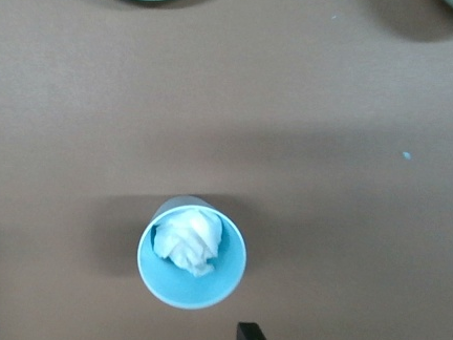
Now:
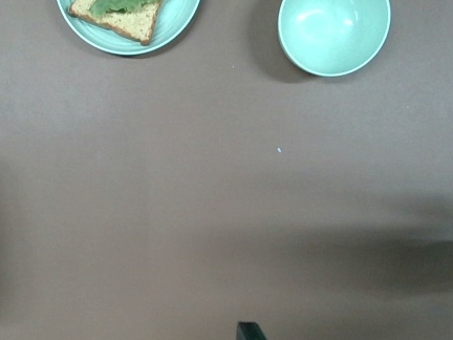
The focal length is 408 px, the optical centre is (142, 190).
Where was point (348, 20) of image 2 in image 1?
out of view
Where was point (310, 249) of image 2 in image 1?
[451, 308]
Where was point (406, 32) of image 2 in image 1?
out of view
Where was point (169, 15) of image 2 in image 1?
out of view
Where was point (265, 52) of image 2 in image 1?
out of view
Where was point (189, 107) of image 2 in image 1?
[258, 89]
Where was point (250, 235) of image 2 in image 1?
[354, 291]
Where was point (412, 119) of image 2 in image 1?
out of view
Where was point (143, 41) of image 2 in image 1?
out of view
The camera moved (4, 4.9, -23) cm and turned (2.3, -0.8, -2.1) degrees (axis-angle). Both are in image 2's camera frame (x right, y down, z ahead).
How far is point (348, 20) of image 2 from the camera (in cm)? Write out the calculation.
Match in image 1: out of view, so can't triangulate
Estimated depth ≈ 53.3 cm
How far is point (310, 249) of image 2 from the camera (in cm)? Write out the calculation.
Match in image 1: (451, 308)
Lens distortion: small
Without the rotation = (451, 308) rotated by (-2.3, 0.8, 2.1) degrees = (459, 339)
Shift in x = 459 - 310 = 149 px
Pixels from centre = 459 - 142 = 317 px
Depth = (focal length · move right - pixels from centre · move ahead) / shift = (408 · 4 - 317 · (-23)) / 149 = (1632 - (-7291)) / 149 = 8923 / 149 = 59.9 cm
